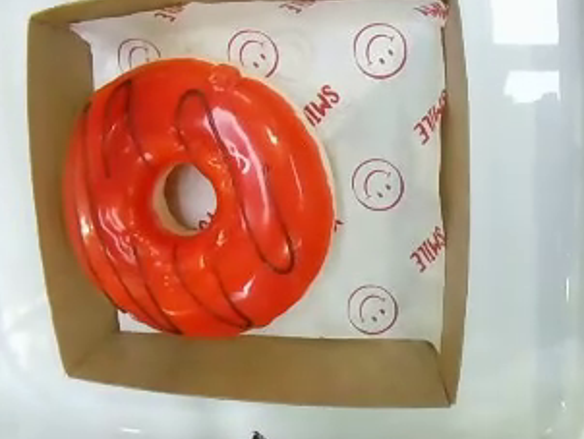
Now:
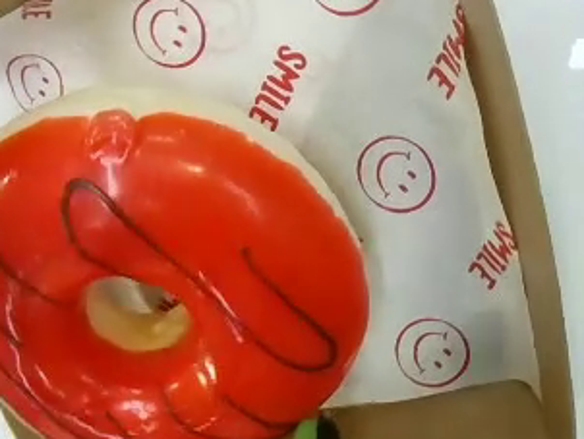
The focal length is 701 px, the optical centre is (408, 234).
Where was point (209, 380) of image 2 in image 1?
[228, 259]
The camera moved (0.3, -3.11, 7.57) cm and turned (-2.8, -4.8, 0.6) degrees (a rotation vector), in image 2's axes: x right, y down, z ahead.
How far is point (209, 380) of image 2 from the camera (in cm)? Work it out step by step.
In image 1: (228, 259)
Lens distortion: too large to triangulate
Depth ≈ 13.4 cm
